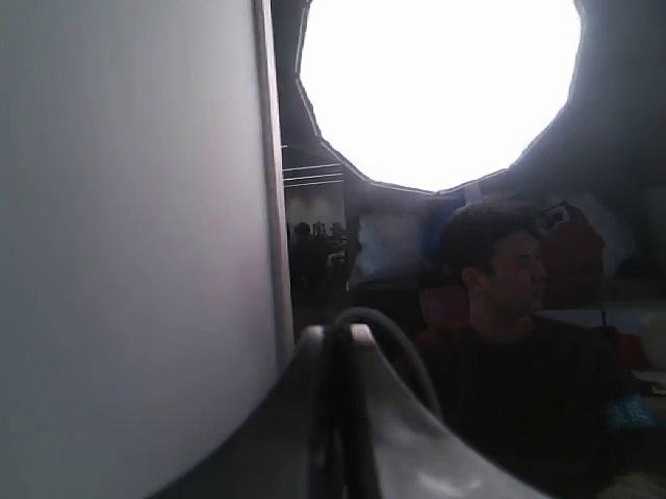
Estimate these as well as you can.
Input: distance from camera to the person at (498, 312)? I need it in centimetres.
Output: 126 centimetres.
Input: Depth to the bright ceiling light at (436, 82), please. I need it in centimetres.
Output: 159 centimetres.
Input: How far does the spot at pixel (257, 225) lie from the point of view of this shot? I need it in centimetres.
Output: 133 centimetres.
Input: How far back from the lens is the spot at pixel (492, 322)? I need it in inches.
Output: 50 inches.
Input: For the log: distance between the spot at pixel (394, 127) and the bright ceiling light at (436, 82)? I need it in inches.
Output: 8 inches.
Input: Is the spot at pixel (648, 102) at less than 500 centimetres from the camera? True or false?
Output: True.
